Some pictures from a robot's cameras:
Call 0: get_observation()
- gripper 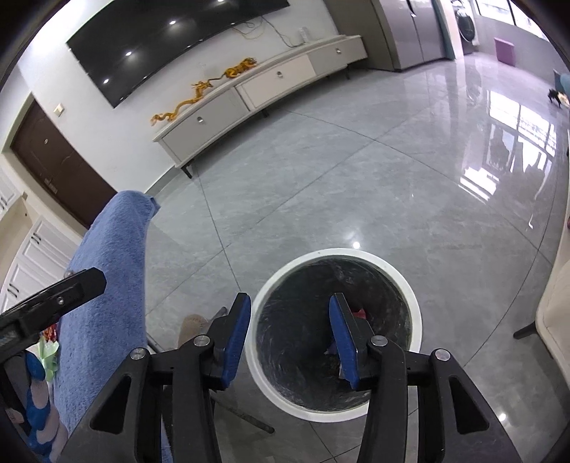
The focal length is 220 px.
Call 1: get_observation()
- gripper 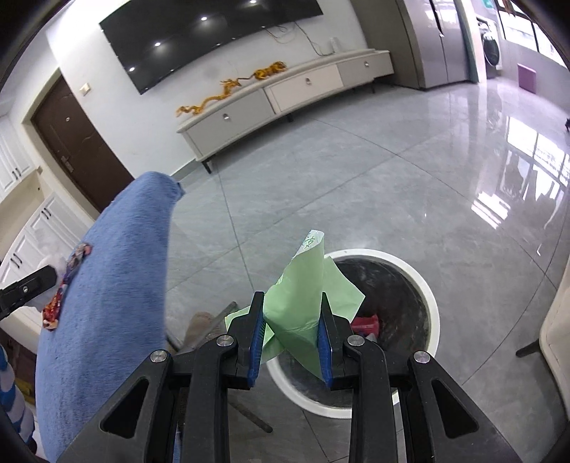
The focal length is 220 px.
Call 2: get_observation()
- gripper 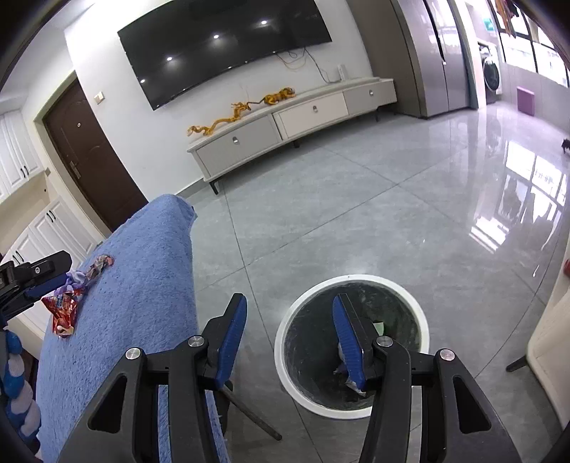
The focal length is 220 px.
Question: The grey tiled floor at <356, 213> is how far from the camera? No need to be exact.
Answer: 87 cm.

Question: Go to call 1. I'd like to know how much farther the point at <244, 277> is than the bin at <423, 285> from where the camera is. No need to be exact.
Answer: 47 cm.

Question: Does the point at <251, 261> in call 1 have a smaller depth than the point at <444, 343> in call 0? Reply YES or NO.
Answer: NO.

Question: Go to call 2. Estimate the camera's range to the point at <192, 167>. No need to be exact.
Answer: 159 cm.

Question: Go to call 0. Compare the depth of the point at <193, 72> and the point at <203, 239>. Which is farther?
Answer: The point at <193, 72>.

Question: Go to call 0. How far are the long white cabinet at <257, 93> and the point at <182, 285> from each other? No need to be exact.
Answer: 126 cm.

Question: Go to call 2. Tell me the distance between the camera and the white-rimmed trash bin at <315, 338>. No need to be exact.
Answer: 40 cm.

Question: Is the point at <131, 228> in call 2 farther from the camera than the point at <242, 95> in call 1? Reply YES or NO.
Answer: NO.

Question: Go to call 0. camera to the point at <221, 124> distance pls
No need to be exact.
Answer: 125 cm.

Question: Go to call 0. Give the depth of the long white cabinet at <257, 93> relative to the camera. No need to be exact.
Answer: 121 cm.

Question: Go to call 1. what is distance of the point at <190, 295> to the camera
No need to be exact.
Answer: 76 cm.

